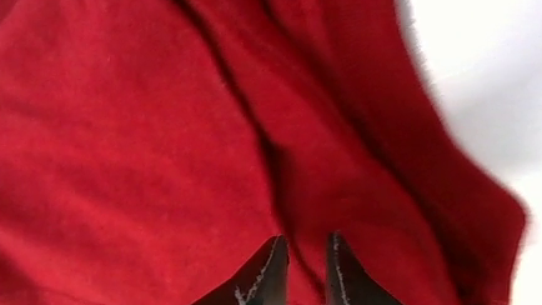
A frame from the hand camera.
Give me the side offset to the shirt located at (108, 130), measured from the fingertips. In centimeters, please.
Left: 7.0cm
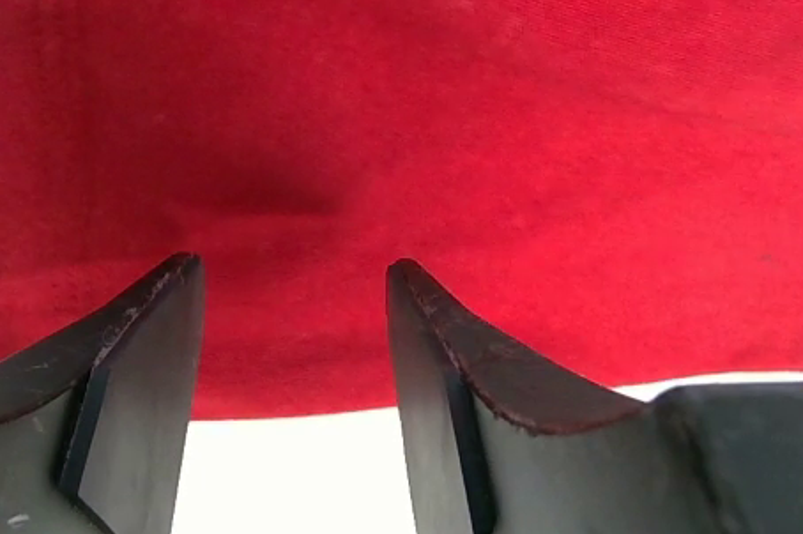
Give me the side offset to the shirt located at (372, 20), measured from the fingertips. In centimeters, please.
Right: 1.6cm
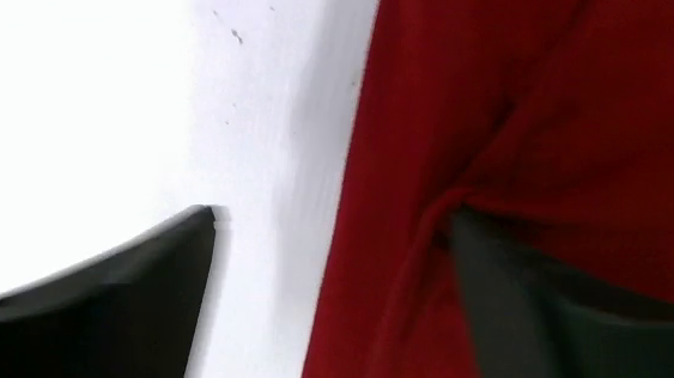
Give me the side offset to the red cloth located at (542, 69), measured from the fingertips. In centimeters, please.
Right: 6.0cm
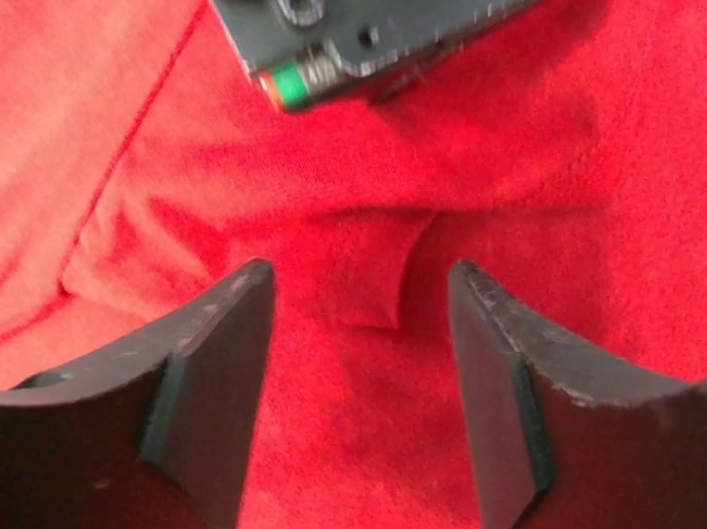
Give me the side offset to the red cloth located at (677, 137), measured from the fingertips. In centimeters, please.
Right: 8.7cm
